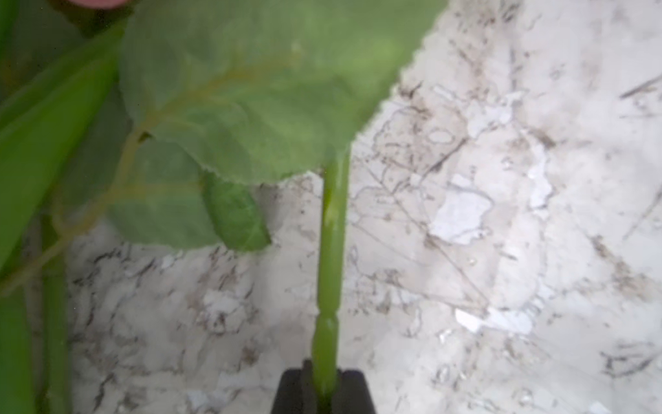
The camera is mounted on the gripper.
pixel <609, 410> distance from pixel <194, 264> (cm): 11.4
depth reading for pixel <613, 170> (cm): 11.0
distance pixel <613, 170> to pixel <612, 387> (cm): 5.4
distance pixel <427, 308> to pixel <56, 339> (cm): 9.3
depth of pixel <56, 339> (cm): 11.1
camera range to pixel <187, 328> (cm): 11.8
camera range to pixel <427, 308> (cm): 11.7
